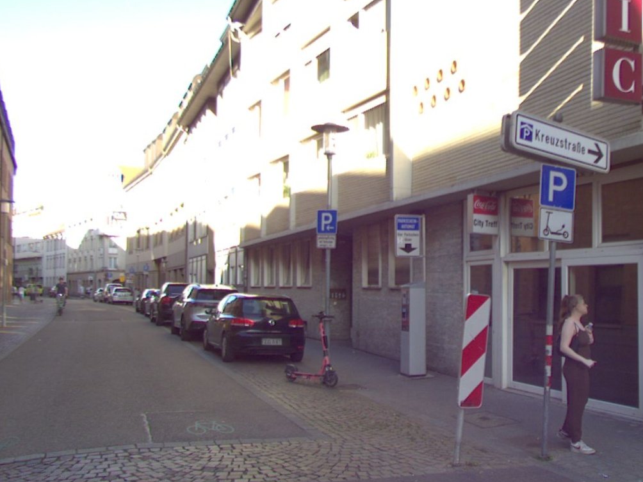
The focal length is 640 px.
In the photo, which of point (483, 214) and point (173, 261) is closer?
point (483, 214)

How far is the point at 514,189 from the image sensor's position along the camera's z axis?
9.71m

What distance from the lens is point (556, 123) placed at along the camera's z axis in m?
6.02

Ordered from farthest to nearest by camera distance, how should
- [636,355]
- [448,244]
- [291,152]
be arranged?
[291,152], [448,244], [636,355]

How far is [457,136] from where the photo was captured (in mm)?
10913

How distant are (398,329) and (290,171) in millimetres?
10805

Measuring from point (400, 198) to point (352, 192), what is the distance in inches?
135

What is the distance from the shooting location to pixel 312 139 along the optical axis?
61.8 ft

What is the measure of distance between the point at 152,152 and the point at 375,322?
5459cm

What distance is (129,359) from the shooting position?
13.7 m

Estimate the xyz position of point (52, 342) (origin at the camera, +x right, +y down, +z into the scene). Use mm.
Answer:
(-7276, 2696, 18251)

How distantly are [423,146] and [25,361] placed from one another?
900 cm

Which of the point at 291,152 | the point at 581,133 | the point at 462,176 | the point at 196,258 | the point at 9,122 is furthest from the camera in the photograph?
the point at 9,122

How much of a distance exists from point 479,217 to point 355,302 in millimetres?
9310

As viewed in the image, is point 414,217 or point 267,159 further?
point 267,159

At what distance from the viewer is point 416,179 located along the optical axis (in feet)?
40.4

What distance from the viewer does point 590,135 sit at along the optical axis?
6242mm

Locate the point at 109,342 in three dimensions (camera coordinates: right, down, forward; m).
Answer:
(-5.57, 2.64, 17.65)

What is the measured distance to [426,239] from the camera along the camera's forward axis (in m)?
11.5

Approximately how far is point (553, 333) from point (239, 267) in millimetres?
23007

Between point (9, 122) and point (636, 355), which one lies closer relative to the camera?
point (636, 355)

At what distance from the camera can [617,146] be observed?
6.40 meters

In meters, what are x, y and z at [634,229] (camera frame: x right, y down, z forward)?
(3.90, -0.15, 7.61)
